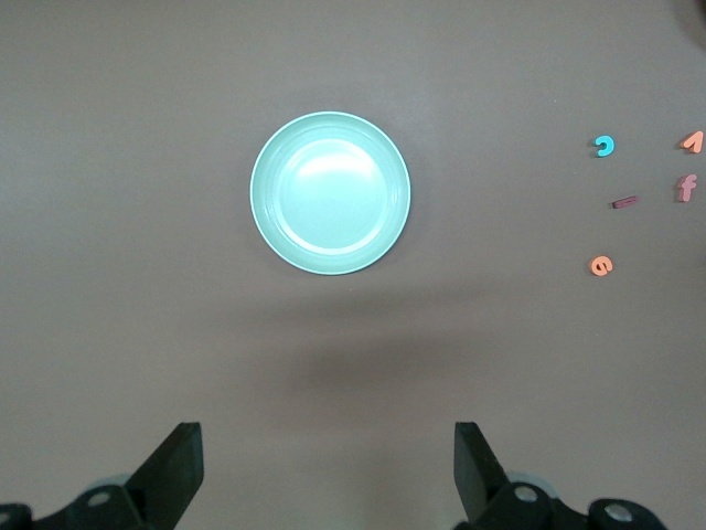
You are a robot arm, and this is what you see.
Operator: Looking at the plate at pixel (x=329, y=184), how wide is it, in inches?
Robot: Around 7.7 in, I'd say.
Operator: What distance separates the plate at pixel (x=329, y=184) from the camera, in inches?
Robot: I'd estimate 21.2 in.
